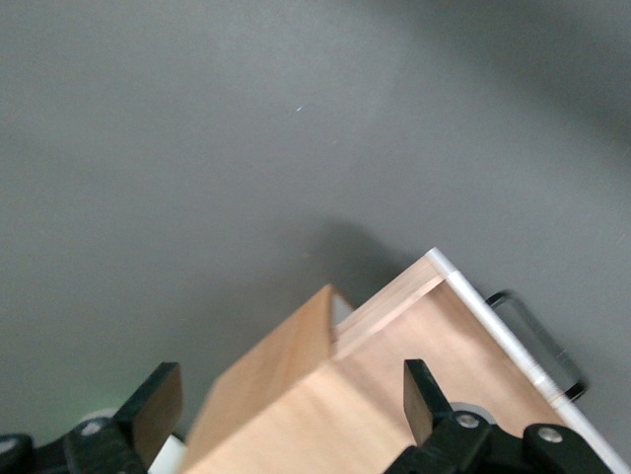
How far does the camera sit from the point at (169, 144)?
53.3 centimetres
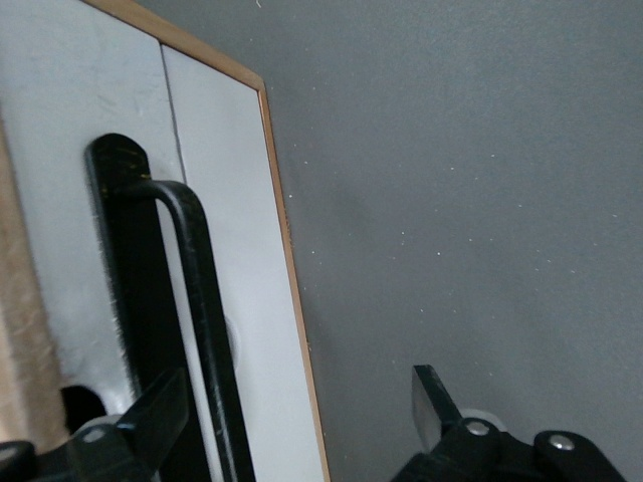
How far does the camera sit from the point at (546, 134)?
24.6 centimetres
